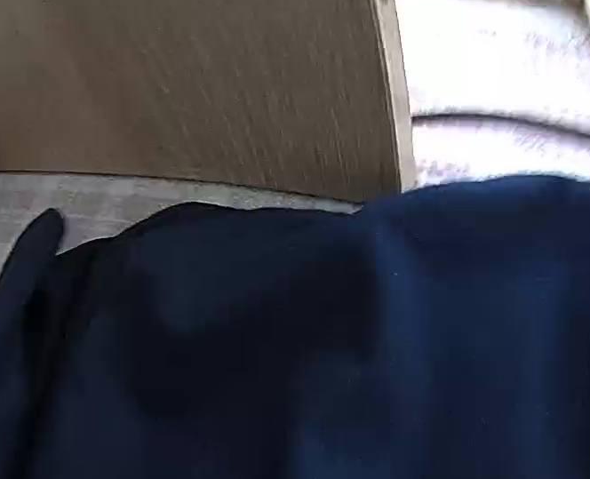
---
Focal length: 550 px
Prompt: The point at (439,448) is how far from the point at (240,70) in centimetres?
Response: 11.4 cm

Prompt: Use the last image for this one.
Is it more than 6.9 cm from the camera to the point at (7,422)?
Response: yep

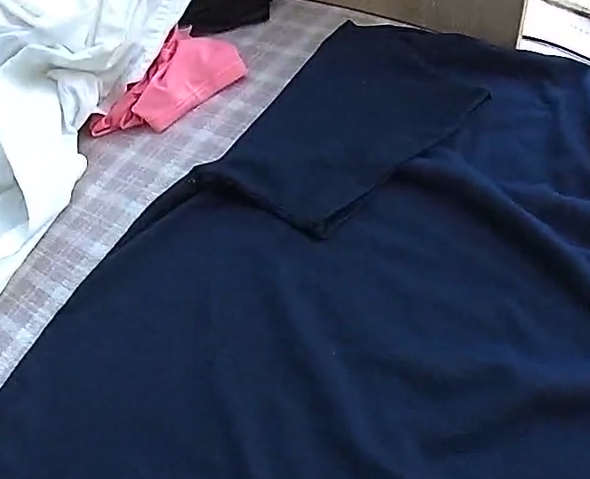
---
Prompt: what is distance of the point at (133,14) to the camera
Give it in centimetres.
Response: 36.7 cm

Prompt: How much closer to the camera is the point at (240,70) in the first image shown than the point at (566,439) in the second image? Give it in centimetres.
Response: 7.8 cm

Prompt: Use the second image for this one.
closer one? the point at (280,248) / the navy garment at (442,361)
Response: the navy garment at (442,361)

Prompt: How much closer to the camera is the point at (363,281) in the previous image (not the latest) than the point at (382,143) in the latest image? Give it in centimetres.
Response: 20.8 cm

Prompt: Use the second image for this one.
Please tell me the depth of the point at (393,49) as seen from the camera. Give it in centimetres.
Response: 40.9 cm

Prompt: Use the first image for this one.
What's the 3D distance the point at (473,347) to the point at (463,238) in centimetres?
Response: 3.1 cm

